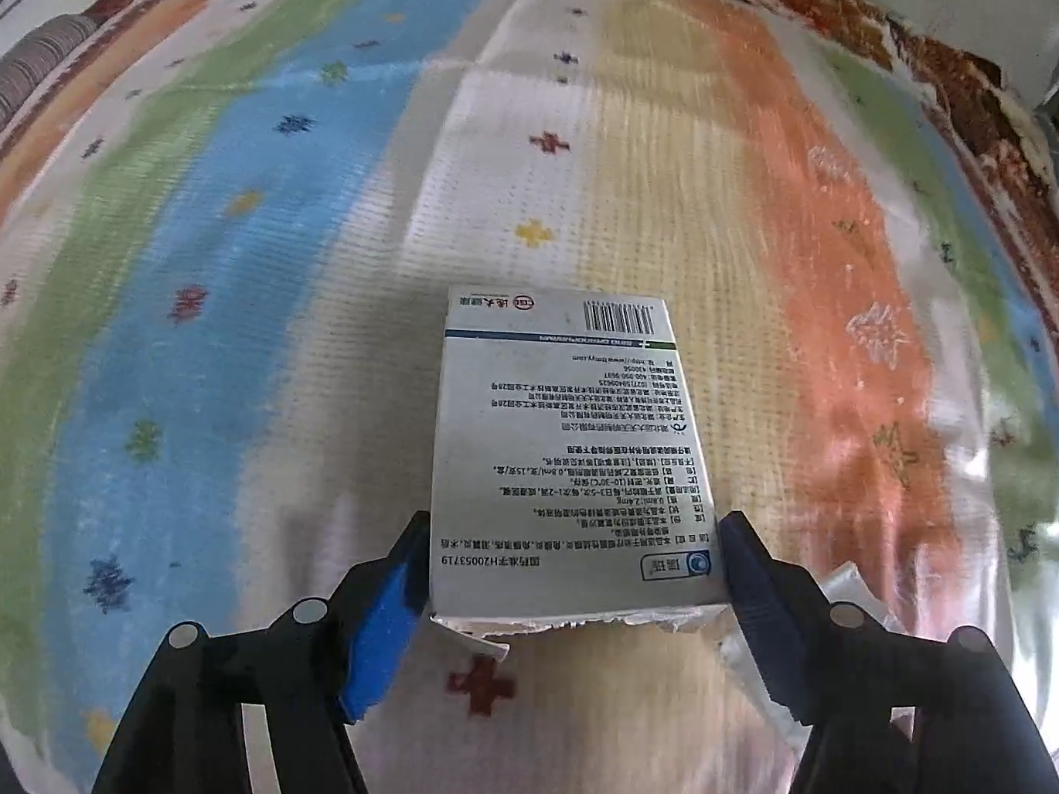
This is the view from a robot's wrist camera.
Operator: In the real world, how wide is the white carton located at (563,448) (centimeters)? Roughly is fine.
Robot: 7
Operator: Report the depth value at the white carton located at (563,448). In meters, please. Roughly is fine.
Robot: 0.12
